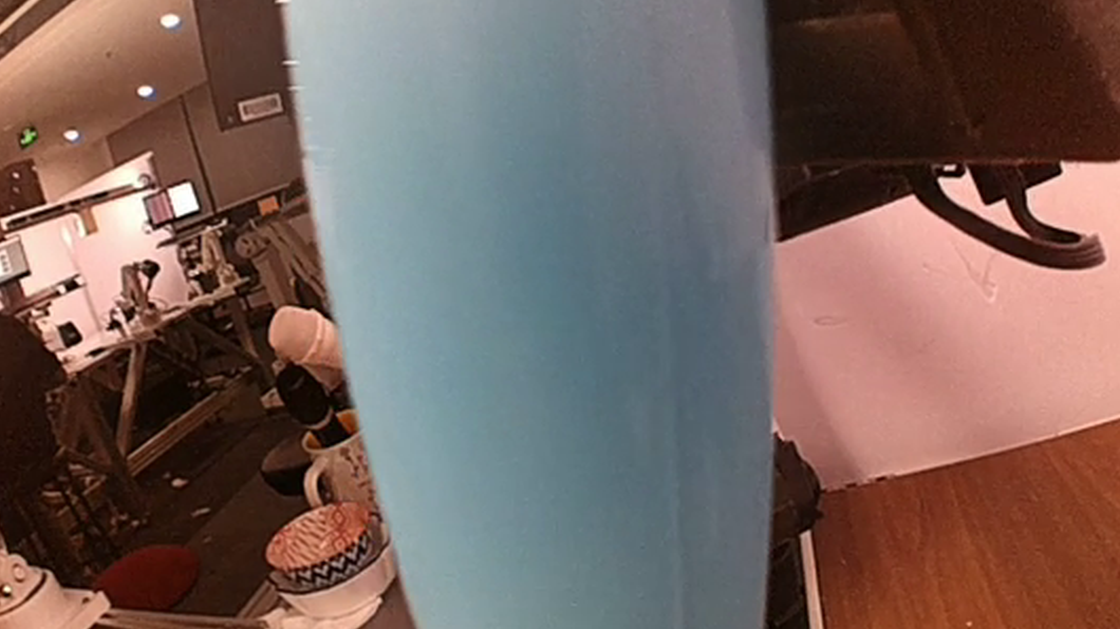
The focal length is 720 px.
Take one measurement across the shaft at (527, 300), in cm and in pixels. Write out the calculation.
Real size ≈ 3.1 cm
Edge pixels: (339, 318), (772, 278)
Apparent size = √((772 - 339)² + (318 - 278)²) = 435 px
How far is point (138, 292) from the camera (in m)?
3.235
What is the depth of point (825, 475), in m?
0.672
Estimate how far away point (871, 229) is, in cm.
60.9
